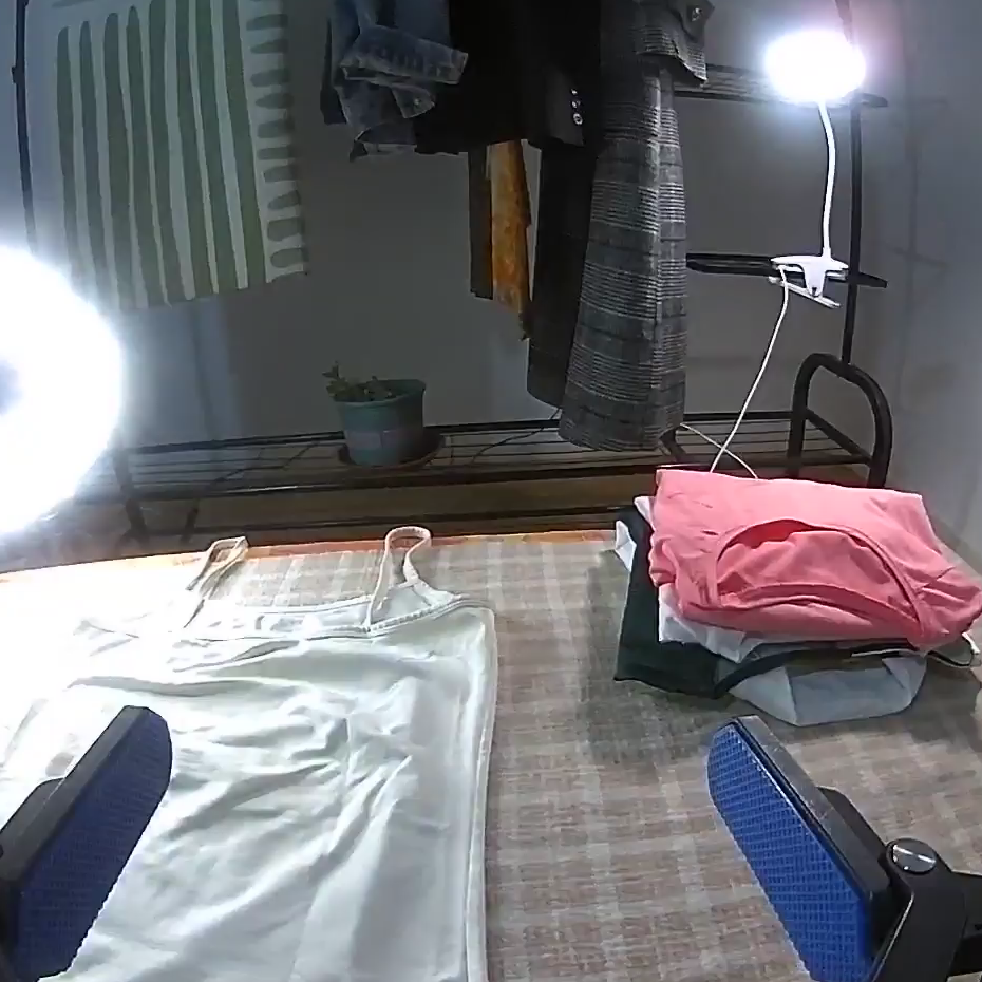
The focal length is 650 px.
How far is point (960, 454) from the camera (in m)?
1.02
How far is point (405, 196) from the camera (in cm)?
131.6
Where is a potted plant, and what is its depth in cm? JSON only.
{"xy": [379, 411], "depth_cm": 98.5}
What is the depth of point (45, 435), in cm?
60.5
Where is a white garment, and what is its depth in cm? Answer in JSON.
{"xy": [280, 973], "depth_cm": 25.4}
